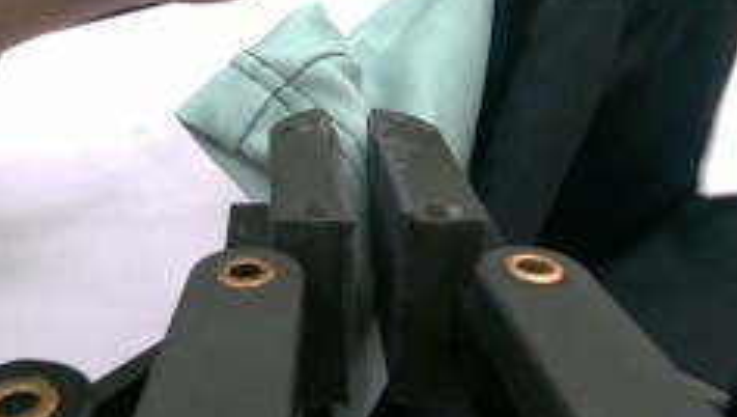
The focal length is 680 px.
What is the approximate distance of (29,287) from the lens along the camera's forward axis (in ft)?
0.83

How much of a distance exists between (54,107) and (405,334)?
336 millimetres

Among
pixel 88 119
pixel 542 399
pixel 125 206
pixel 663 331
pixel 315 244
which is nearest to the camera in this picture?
pixel 542 399

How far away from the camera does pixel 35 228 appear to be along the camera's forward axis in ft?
0.92

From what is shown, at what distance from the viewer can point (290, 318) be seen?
6.7cm

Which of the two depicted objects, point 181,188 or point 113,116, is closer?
point 181,188

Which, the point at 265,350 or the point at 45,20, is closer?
the point at 265,350

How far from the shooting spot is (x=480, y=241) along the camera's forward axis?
8.3 cm

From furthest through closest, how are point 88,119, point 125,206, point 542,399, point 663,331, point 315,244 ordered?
point 88,119, point 125,206, point 663,331, point 315,244, point 542,399

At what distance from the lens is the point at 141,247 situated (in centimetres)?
27.3

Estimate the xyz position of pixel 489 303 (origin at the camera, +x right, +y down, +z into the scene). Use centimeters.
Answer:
(1.3, 1.0, 7.3)

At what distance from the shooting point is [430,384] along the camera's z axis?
0.09 meters

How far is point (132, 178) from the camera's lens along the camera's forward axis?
311 mm

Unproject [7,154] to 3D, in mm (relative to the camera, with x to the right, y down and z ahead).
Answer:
(-183, -27, 324)

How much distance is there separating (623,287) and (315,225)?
19.8 cm

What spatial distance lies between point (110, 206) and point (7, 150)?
0.263 ft

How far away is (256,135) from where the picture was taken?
0.426ft

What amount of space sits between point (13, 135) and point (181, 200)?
115 mm

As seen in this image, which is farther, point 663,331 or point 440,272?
point 663,331

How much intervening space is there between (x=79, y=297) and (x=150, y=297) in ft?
0.09

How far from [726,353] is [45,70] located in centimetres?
37.8

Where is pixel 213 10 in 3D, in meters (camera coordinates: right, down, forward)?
(-0.112, -0.142, 0.473)

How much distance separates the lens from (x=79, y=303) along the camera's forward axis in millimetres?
248
